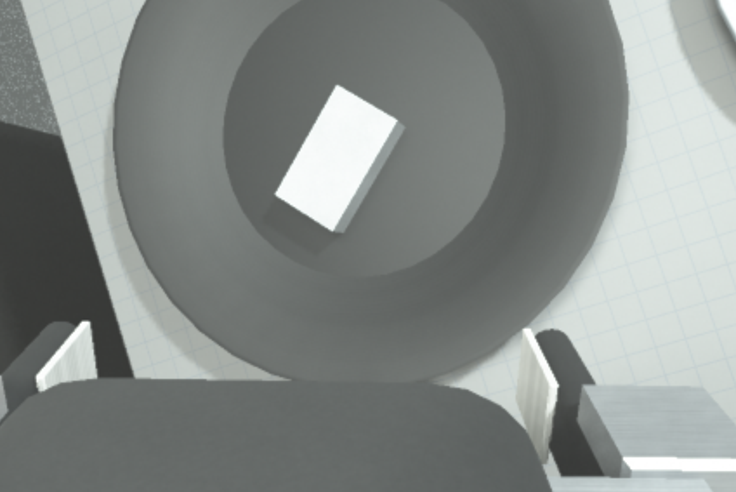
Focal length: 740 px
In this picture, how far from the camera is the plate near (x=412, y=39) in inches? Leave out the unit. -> 15.0
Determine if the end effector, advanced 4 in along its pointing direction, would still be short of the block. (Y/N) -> Y
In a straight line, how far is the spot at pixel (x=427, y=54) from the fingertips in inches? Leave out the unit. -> 10.8
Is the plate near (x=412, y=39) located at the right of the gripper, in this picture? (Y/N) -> Y
